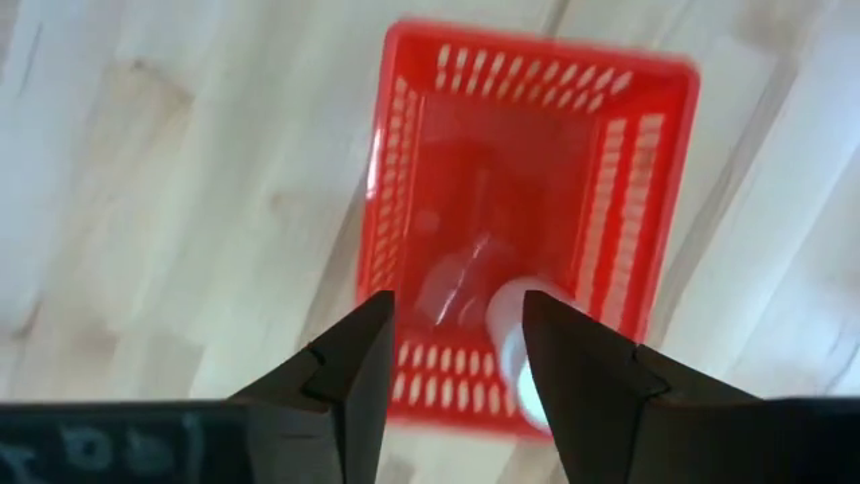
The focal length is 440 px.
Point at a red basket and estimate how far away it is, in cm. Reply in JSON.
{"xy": [532, 127], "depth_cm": 20.8}
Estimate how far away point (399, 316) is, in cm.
22.7
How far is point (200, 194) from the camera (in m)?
0.219
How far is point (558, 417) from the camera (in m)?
0.086
